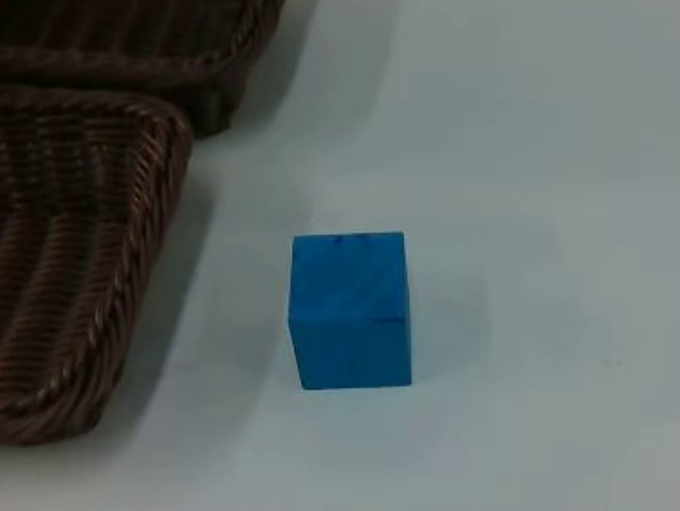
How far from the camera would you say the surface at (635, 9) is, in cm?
65.5
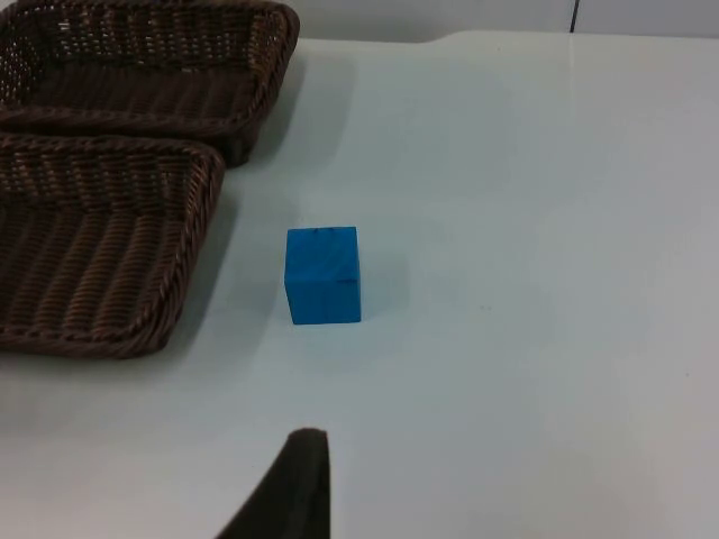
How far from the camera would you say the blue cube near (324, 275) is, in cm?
45.1
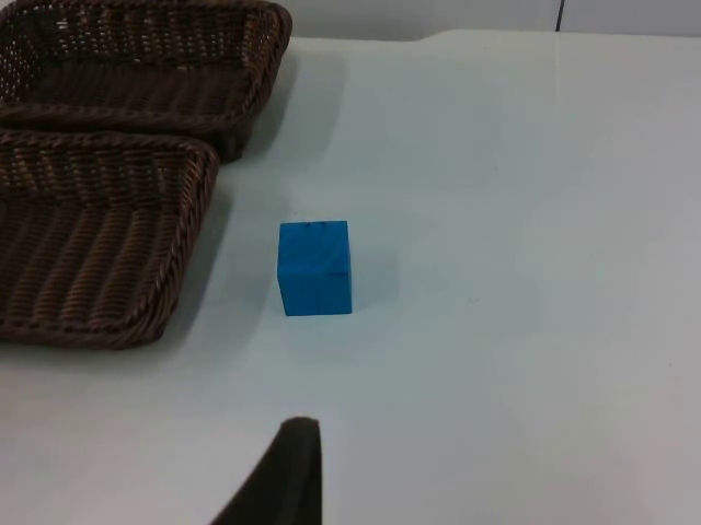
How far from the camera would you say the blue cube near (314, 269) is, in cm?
45.0
